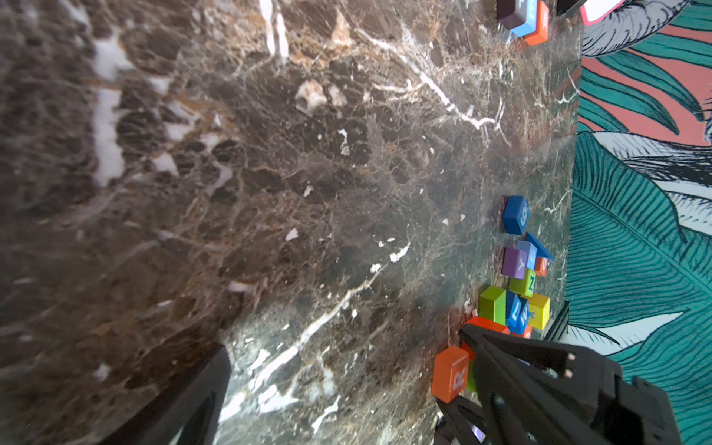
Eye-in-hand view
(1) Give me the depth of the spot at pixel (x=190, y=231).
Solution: approx. 8.7 cm
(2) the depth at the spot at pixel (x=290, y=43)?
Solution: approx. 10.4 cm
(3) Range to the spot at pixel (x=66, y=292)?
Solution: approx. 6.9 cm
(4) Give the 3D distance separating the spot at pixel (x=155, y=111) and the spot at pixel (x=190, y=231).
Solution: approx. 3.7 cm
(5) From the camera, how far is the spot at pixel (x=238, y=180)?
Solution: approx. 9.5 cm
